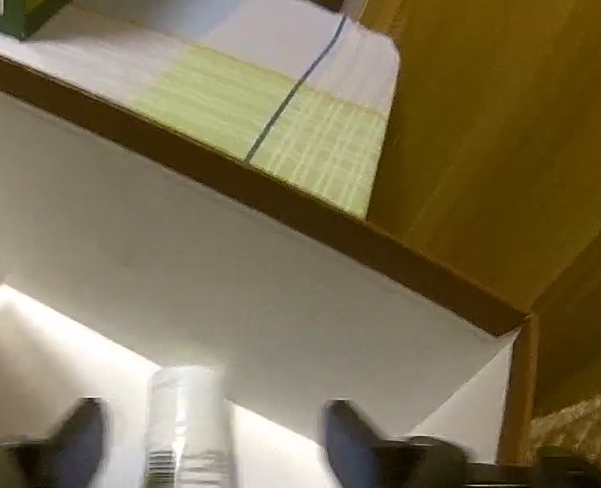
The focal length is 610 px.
(1) Depth to the white tube at x=186, y=479, please.
Solution: ~7.7 inches
(2) Could you work out the distance between the point at x=105, y=156 and the white tube at x=186, y=479?
Solution: ~4.3 inches
(3) Along the viewing direction, how far away is the box wall at x=182, y=231?
Solution: ~7.2 inches
(4) The point at x=478, y=119 to the box wall at x=182, y=231, how far?
Solution: ~15.2 inches
(5) Which has more distance from the camera: the point at x=426, y=461 or the point at x=105, y=156?
Solution: the point at x=105, y=156
(6) Estimate the camera's range to the point at x=145, y=373.
Solution: ~9.3 inches
(7) how far away is the point at x=416, y=282 from the camera in this shot
Solution: ~6.6 inches
(8) the point at x=87, y=185 further from lens than the point at x=272, y=446
Solution: no
